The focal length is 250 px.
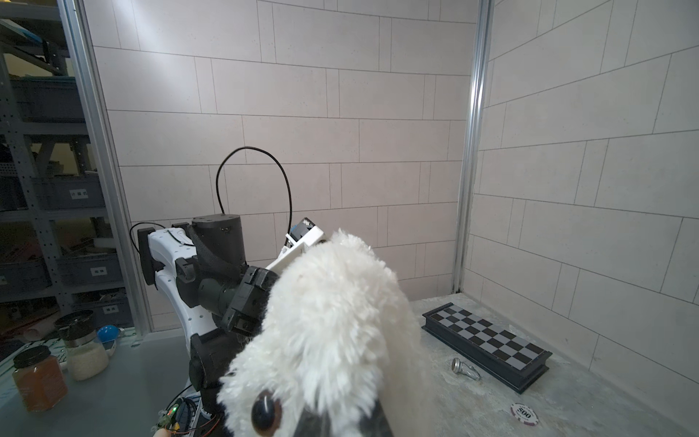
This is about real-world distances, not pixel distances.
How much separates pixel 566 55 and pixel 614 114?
0.175m

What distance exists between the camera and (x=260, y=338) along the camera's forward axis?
108mm

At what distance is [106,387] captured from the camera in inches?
20.32

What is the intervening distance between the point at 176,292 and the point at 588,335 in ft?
2.903

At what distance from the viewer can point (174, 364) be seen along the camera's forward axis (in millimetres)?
573

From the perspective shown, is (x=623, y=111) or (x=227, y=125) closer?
(x=623, y=111)

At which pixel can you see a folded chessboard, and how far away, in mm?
(488,344), 564 mm

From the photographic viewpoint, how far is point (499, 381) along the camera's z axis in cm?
51.4

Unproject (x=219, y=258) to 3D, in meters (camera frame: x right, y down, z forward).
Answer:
(-0.147, 0.027, 0.306)

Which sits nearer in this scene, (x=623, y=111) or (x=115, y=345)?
(x=623, y=111)

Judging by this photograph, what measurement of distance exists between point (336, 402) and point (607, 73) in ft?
2.553

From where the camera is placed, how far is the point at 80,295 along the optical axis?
1.608 m

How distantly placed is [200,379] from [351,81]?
2.510ft

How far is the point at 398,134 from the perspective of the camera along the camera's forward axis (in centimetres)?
77.9

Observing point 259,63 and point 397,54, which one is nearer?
point 259,63

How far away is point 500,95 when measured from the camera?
721mm

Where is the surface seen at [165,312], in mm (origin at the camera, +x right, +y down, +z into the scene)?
(-488, 202, 696)

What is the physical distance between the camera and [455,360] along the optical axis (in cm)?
53.4
